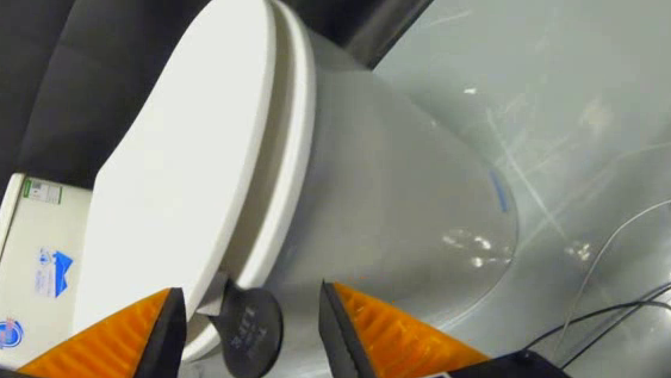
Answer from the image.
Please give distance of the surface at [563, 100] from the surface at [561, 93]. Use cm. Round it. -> approx. 1 cm
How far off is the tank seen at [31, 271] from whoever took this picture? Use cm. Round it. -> approx. 41 cm
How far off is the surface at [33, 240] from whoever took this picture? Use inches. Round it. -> approx. 17 in
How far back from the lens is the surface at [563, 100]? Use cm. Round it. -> approx. 40 cm
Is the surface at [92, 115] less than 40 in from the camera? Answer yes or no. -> yes
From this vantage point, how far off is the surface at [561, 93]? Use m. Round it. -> approx. 0.40 m
